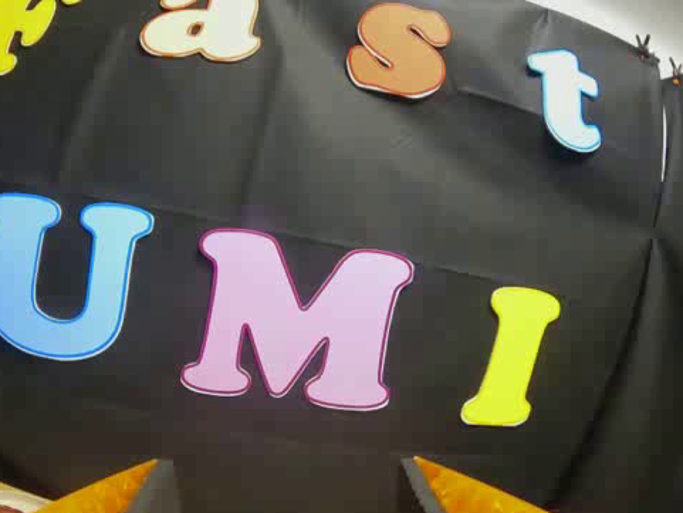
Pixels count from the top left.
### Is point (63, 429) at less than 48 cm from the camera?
no

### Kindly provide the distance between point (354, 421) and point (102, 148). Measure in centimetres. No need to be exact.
67

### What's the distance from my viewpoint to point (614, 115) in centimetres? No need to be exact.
86

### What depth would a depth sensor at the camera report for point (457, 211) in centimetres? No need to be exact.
77

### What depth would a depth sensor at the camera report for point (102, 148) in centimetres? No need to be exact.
68

